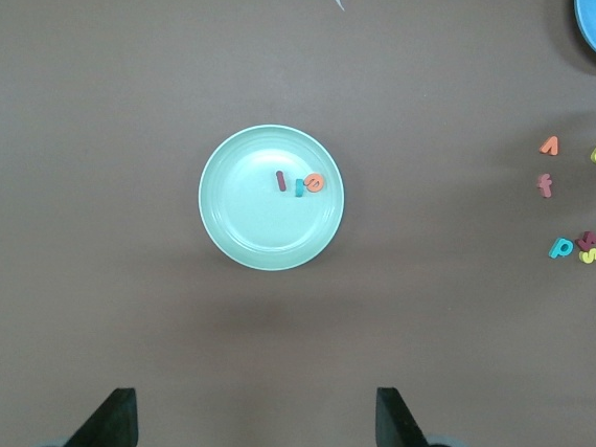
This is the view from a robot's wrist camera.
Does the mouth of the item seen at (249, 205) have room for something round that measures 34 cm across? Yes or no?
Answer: no
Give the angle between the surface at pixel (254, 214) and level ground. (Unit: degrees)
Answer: 1
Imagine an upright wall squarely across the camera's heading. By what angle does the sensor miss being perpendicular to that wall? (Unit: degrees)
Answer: 9
